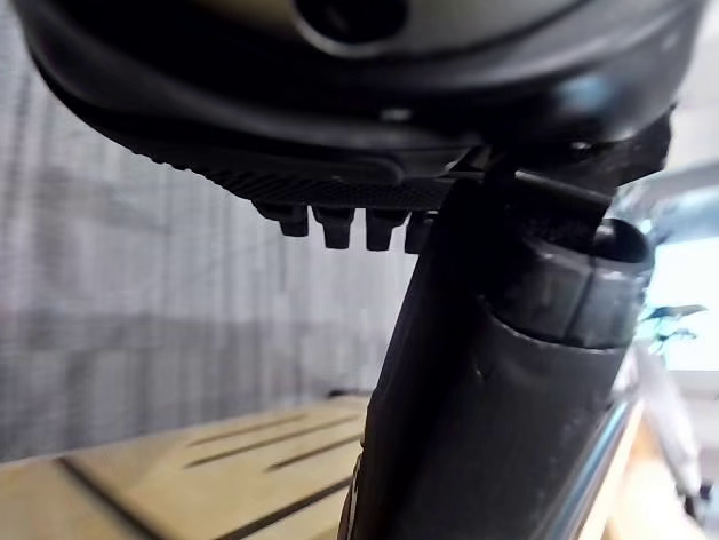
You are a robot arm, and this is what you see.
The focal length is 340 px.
Input: What's the camera depth reading for the spot at <193, 265>? (Unit: centimetres) No need to be exact.
Output: 73 centimeters
Input: How far back from the lens is the spot at <237, 362>? (Unit: centimetres) No need to be exact.
Output: 77 centimeters
Input: Is it more than 200 centimeters from the camera to the spot at <178, 310>? (yes/no)
Output: No
